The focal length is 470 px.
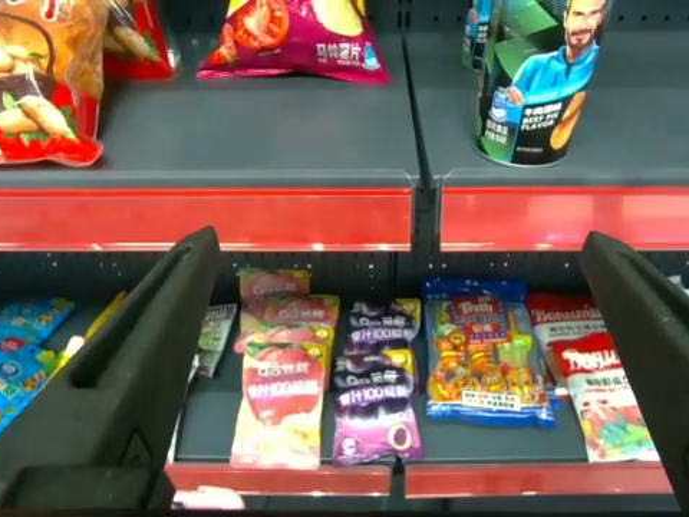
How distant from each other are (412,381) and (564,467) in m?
0.213

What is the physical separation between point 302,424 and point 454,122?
1.365 feet

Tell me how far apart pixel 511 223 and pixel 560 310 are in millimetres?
468

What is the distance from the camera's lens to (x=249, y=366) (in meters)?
0.637

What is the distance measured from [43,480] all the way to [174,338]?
0.121ft

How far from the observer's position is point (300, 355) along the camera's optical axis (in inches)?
25.26

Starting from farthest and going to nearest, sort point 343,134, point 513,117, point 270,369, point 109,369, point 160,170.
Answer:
point 270,369
point 343,134
point 160,170
point 513,117
point 109,369

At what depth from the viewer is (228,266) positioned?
2.493 ft

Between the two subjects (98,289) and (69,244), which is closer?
(69,244)

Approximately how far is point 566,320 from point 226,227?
55.9cm

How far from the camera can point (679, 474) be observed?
0.083 meters

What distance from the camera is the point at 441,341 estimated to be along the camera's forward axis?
651mm

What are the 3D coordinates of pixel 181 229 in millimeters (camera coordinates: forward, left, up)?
(312, 105, 19)

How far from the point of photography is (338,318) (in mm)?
725

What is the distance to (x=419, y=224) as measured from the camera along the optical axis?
30.7 centimetres

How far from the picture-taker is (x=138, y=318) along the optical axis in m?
0.095

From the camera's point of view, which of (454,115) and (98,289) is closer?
(454,115)

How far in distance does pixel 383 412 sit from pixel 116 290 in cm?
52.6

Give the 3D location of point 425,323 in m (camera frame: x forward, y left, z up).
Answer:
(0.676, -0.120, -0.095)

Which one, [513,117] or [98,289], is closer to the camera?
[513,117]

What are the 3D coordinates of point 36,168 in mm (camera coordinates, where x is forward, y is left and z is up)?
(331, 209, 61)

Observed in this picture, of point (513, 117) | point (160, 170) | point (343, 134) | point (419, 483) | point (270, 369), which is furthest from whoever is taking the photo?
point (270, 369)

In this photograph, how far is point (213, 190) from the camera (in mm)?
304
